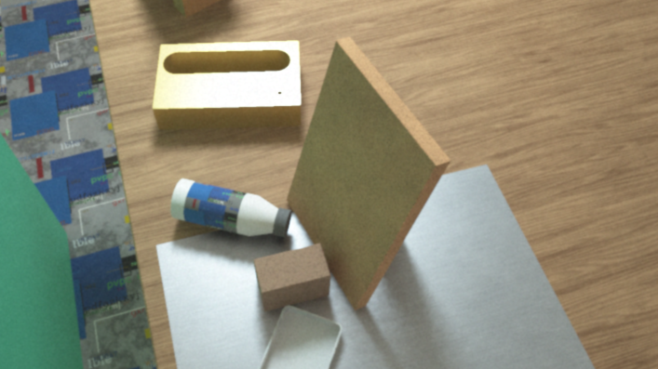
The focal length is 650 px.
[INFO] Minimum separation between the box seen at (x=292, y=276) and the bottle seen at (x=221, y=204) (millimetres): 31 millimeters
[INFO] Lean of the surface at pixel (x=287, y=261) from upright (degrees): 90°
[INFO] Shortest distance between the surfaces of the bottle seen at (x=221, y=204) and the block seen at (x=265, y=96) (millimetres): 93 millimeters
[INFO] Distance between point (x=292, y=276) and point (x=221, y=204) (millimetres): 116 millimeters
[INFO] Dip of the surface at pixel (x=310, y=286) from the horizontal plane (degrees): 90°
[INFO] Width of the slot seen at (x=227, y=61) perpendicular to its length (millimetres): 39 millimeters
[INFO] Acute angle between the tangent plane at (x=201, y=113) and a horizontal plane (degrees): 90°
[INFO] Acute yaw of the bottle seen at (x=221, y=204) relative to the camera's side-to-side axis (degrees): 14°
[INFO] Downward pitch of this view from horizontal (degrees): 58°
